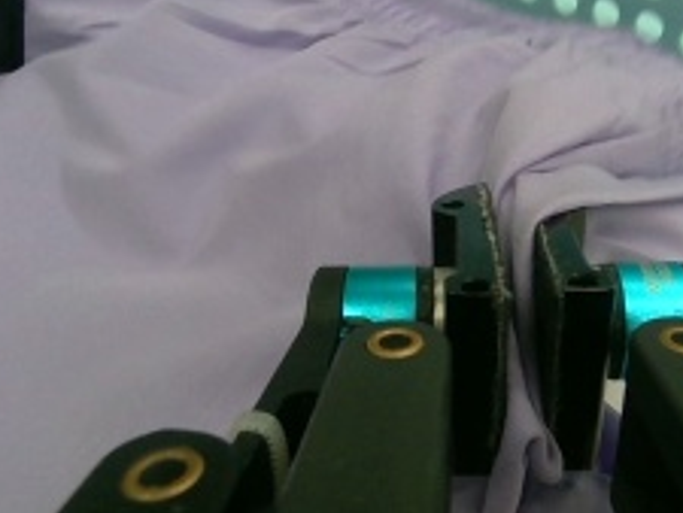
dist point column 186, row 250 to point column 34, row 250, in centimetres?

3.1 cm

Estimate depth: point column 186, row 250. In centimetres, please.

14.9 cm

How far off is point column 605, row 305 from whoever took this picture, in centimetres?

8.4 cm

What's the spatial distance between point column 465, row 232 and point column 605, row 305, in centimetres?

2.5 cm

How much deeper does point column 34, row 250 sit in the image than point column 465, row 232, in centimetres?

5.0 cm

